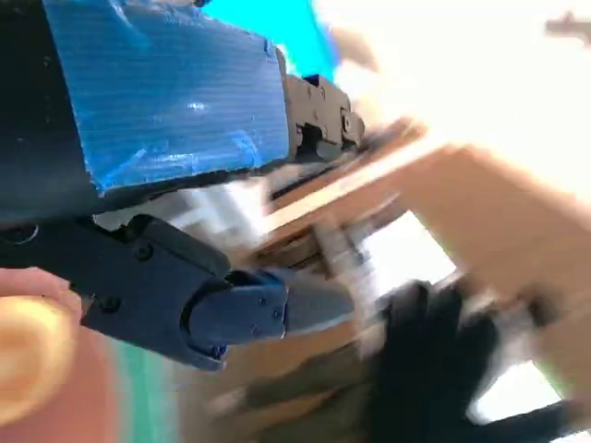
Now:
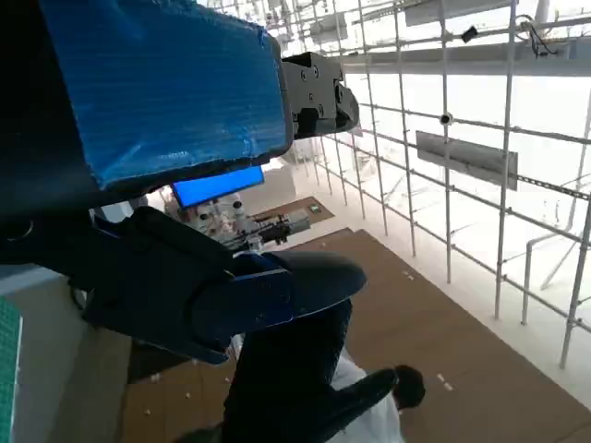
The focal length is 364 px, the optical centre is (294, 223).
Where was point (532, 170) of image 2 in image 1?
out of view
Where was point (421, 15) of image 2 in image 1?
out of view
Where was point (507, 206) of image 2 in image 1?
out of view
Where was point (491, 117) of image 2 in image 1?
out of view
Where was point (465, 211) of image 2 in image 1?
out of view
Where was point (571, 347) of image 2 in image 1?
out of view
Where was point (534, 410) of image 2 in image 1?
out of view
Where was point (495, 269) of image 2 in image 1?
out of view
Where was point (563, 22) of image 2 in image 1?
out of view
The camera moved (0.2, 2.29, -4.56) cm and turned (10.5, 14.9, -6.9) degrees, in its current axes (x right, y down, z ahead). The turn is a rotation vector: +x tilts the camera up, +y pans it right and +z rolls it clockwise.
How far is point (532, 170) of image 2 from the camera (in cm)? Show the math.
Same point in image 1: out of view, so can't triangulate
Depth: about 243.8 cm
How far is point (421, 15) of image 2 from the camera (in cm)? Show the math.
Same point in image 1: out of view, so can't triangulate
Depth: about 272.4 cm
